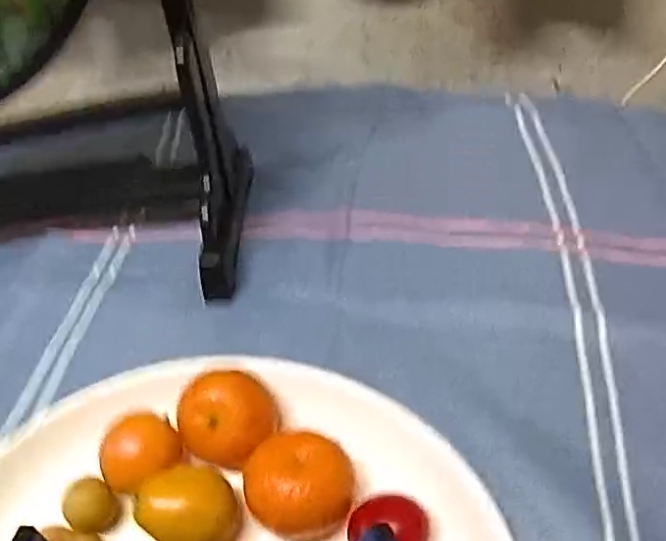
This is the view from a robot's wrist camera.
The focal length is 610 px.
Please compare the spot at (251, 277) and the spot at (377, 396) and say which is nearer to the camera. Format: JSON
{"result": "spot at (377, 396)"}

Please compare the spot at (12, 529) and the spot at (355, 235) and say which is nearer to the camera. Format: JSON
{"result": "spot at (12, 529)"}

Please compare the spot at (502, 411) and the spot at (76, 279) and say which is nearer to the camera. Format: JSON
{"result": "spot at (502, 411)"}

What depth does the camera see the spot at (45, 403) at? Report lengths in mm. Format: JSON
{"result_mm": 306}

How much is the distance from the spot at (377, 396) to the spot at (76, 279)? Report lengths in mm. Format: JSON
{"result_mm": 242}

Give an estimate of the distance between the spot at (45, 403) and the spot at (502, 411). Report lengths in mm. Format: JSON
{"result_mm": 246}

